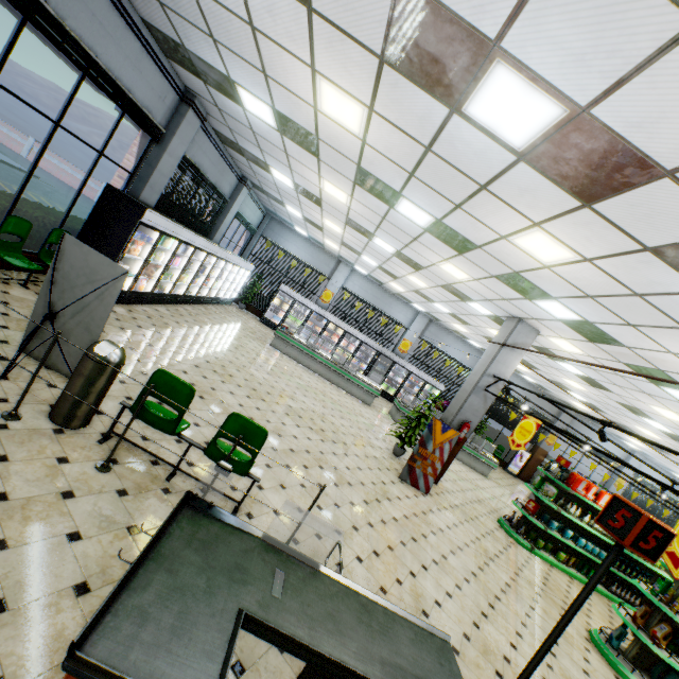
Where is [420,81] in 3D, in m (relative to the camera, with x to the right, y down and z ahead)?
(0.83, -2.63, 3.46)

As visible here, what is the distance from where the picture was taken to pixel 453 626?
4289 mm

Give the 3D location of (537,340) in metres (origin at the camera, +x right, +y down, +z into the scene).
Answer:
(5.81, 0.02, 9.98)

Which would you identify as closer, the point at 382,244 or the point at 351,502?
the point at 351,502

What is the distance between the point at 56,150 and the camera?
66.7 meters

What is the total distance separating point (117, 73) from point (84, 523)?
720 cm

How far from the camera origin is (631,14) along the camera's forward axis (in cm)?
203

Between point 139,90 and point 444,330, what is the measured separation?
1641 cm

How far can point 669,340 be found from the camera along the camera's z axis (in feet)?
17.7

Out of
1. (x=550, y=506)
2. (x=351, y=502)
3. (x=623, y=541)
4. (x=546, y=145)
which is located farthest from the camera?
(x=550, y=506)

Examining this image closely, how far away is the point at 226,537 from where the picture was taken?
2.20 meters

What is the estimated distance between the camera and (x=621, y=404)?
446 inches

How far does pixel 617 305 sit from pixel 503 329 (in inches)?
162

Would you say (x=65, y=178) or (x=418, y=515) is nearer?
(x=418, y=515)

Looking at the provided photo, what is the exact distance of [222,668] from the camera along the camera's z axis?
4.89ft

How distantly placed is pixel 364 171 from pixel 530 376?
14804mm

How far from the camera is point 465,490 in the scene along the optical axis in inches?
416

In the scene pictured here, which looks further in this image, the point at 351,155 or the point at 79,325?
the point at 351,155

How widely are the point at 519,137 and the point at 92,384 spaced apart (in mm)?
5046

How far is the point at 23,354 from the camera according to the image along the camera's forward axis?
4293 millimetres

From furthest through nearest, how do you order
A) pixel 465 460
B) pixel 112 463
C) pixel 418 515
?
1. pixel 465 460
2. pixel 418 515
3. pixel 112 463

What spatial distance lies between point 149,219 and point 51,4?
127 inches

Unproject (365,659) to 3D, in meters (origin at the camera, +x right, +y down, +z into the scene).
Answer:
(0.15, 1.83, 1.95)
